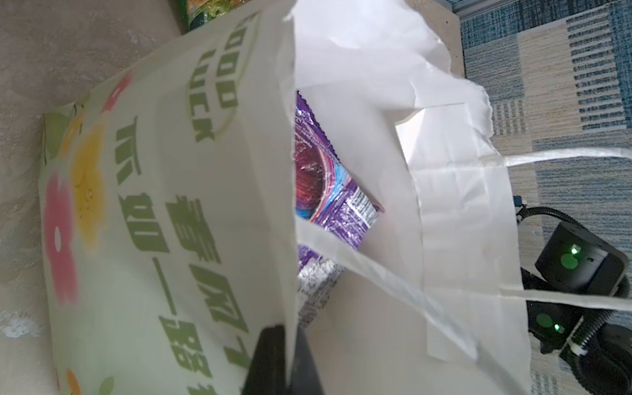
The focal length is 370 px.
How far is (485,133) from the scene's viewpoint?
0.258 meters

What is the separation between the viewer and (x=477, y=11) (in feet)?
2.696

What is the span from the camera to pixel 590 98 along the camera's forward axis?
711 millimetres

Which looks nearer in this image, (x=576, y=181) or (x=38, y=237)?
(x=38, y=237)

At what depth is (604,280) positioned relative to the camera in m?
0.443

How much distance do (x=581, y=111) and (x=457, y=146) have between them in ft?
2.054

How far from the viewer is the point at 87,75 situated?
282mm

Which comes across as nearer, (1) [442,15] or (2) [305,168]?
(2) [305,168]

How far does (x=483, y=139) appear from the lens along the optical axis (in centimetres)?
25.7

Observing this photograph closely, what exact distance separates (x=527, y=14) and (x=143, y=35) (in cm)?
78.4

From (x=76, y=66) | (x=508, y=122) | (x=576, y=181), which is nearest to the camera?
(x=76, y=66)

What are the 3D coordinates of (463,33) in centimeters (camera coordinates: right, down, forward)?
(34.2, -36.2, 85.5)

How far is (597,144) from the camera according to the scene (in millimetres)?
710

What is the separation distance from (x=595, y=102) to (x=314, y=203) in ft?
2.375

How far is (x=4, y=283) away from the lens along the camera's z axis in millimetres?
250

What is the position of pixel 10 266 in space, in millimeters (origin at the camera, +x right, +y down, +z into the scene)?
(-217, 46, 252)

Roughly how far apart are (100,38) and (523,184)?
2.615 feet

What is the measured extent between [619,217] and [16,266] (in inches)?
33.75

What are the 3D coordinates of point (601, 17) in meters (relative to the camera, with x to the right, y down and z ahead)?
(0.521, -0.312, 0.686)

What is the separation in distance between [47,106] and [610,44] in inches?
34.25

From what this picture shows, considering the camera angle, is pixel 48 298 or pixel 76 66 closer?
pixel 48 298

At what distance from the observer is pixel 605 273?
0.443 metres

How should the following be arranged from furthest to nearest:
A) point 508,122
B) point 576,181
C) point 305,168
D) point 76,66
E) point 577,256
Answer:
point 508,122 > point 576,181 > point 577,256 > point 76,66 > point 305,168
